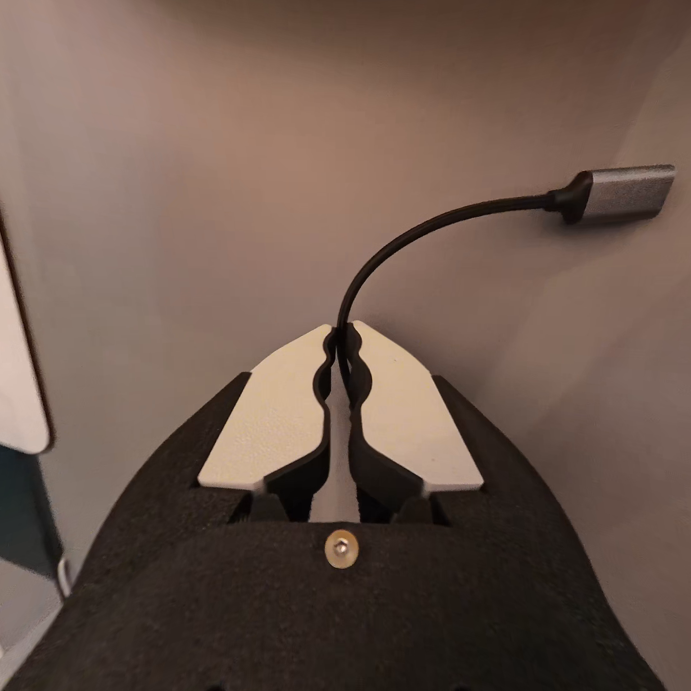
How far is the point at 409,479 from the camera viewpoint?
64mm

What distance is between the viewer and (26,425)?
9.54 inches

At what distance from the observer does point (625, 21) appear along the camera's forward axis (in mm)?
103

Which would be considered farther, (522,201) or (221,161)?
(221,161)

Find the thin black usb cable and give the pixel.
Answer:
(372, 265)

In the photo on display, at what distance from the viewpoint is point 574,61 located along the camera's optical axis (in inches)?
4.31

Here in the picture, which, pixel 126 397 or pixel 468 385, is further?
pixel 126 397

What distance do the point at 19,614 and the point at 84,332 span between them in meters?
0.460

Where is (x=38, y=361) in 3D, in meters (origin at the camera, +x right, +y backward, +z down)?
(-0.235, -0.222, 0.012)

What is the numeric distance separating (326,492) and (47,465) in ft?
0.860

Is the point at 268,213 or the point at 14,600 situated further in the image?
the point at 14,600

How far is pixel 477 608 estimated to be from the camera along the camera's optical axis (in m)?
0.043

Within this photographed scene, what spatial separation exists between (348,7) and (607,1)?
0.094m

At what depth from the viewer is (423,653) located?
0.039 meters

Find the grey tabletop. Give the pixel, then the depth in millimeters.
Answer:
(224,187), 152 millimeters

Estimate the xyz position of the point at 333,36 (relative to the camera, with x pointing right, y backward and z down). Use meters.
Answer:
(-0.005, -0.123, -0.131)

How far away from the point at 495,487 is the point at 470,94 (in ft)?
0.480

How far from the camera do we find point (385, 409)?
82 mm

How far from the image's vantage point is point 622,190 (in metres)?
0.109
